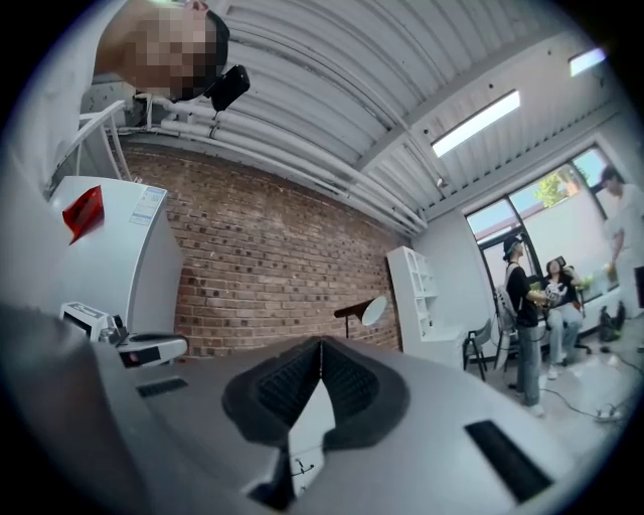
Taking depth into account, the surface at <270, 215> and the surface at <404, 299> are 5.6 ft apart.
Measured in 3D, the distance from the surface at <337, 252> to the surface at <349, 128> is 4.4 ft.
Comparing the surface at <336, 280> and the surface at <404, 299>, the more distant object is the surface at <404, 299>.
